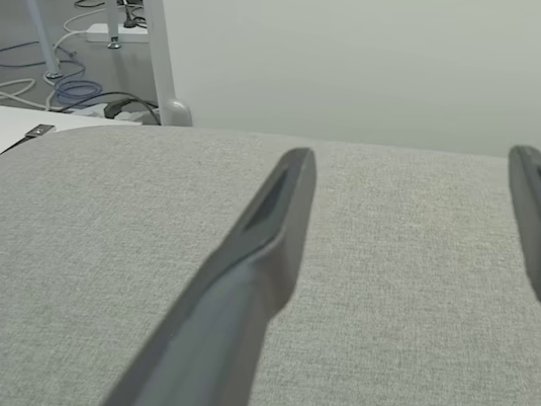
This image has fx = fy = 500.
the spot at [345, 319] distance to camera = 0.295 meters.
the spot at [20, 312] behind the spot at [298, 399] (depth) = 0.065 meters.
depth margin the spot at [311, 80] over the spot at [489, 215] = 0.339 meters.
the spot at [459, 129] depth (from camera) = 0.667 meters.
range the spot at [489, 215] to the spot at [96, 283] = 0.271 meters.
the spot at [96, 283] distance to camera = 0.337 meters.
the spot at [459, 129] to the spot at [20, 312] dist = 0.553 meters.
